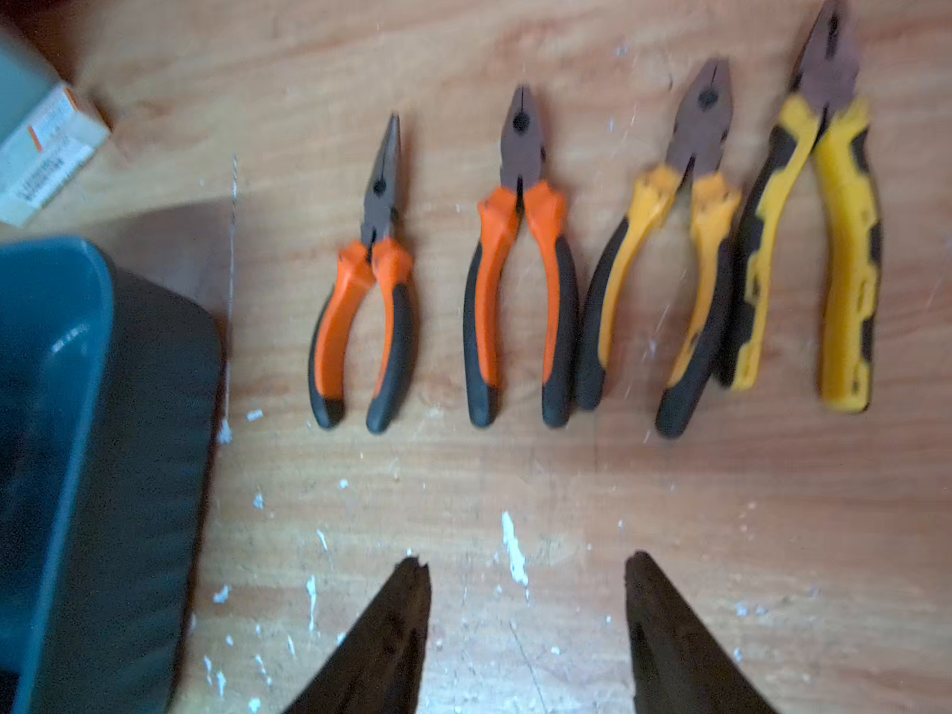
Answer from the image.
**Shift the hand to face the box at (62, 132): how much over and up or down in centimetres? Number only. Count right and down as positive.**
-34.4, -9.0

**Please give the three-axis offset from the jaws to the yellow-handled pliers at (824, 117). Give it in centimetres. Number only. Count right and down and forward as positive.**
12.9, -9.5, 13.7

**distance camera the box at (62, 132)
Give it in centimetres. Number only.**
29.4

